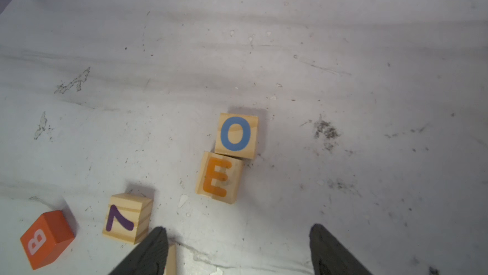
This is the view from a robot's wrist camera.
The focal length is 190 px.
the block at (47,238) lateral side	left
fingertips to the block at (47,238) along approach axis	36 mm
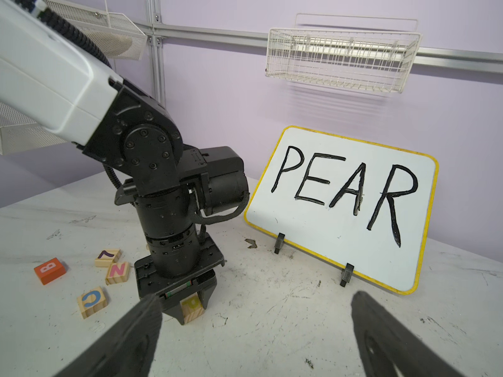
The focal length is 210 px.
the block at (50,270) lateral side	left
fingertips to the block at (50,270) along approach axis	181 mm
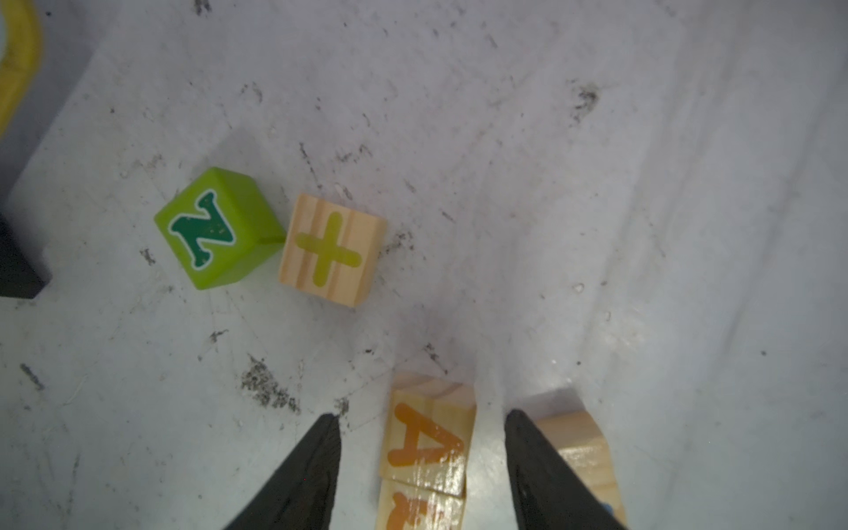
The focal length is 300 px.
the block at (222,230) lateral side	left
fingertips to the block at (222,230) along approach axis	29 mm
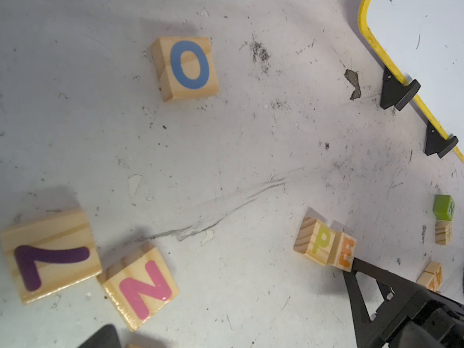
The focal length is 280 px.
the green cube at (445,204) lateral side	right
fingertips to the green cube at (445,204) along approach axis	304 mm
